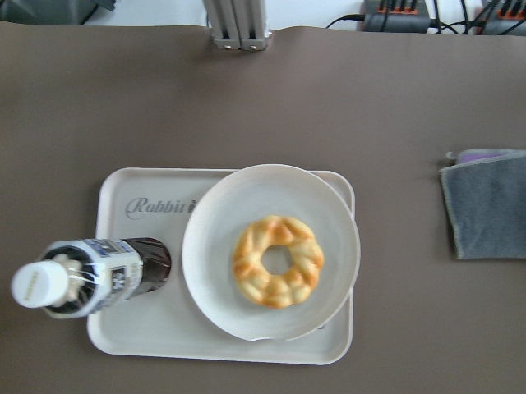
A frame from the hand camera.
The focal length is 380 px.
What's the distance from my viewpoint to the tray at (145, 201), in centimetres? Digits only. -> 46.9
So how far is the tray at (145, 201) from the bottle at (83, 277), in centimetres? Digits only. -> 17.6
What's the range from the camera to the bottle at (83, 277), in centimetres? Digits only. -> 30.3
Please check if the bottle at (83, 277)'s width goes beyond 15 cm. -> no
